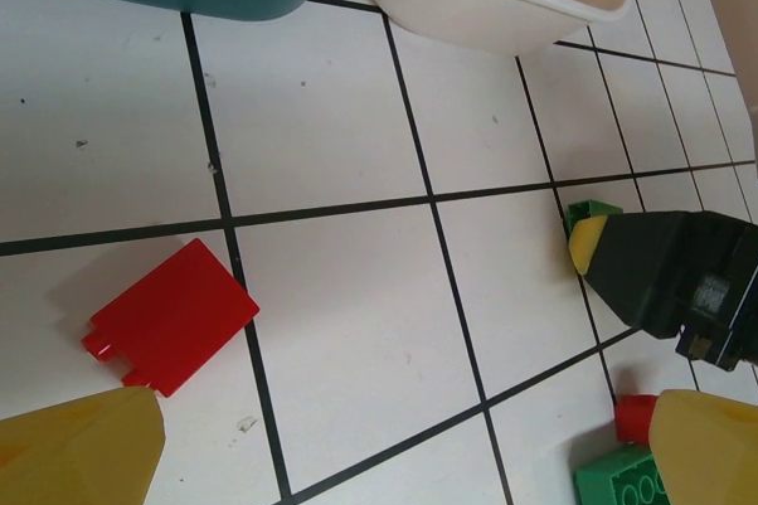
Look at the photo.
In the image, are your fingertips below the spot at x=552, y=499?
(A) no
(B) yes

(A)

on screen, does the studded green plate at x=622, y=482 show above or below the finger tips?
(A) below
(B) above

(A)

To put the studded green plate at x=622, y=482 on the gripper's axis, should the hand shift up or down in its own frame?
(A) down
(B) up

(A)

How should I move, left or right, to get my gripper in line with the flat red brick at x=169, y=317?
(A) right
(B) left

(B)

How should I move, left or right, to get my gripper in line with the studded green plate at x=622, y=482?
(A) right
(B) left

(A)

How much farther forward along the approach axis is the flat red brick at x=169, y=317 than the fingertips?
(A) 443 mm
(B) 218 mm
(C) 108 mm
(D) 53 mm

(D)

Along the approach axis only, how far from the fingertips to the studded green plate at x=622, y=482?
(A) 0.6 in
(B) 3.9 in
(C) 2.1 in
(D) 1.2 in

(B)

